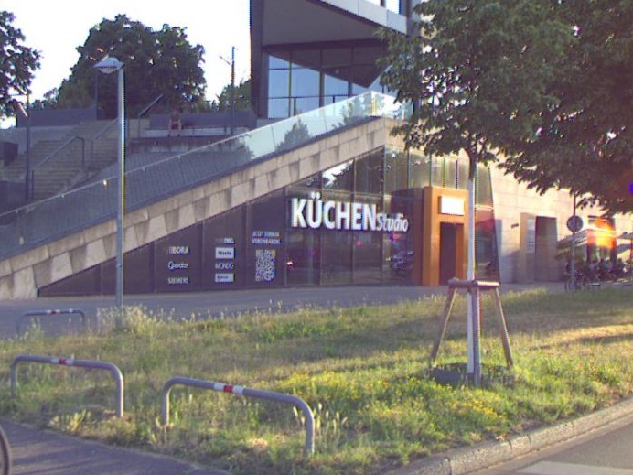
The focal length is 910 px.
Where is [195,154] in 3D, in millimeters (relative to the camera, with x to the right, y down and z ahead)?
(-4240, -2770, 31205)

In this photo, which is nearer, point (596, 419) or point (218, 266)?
point (596, 419)

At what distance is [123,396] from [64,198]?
20164 mm

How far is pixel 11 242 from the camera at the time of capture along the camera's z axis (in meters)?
23.2

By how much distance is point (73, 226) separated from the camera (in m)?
23.9

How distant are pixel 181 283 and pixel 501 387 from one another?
1799 centimetres

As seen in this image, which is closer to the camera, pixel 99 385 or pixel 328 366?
pixel 99 385

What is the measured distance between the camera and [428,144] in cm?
1024

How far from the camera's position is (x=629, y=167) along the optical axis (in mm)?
18499

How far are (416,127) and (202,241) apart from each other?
17572mm

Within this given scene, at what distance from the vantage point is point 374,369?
10.8m

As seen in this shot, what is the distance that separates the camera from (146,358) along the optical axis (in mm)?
10351

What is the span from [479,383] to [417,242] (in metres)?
28.8

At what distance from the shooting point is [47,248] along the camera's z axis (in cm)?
2282

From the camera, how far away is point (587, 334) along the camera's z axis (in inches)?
652

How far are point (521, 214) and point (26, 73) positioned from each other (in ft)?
104

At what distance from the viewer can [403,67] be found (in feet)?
33.0

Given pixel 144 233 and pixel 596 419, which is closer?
pixel 596 419

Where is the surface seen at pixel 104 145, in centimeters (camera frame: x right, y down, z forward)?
(-764, -317, 3216)

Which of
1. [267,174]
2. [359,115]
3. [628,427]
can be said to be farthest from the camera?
[359,115]

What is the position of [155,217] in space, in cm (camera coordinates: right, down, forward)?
(-468, -57, 2588)

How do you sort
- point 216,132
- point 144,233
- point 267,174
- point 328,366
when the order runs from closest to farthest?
point 328,366, point 144,233, point 267,174, point 216,132

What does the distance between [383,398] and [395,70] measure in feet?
12.4
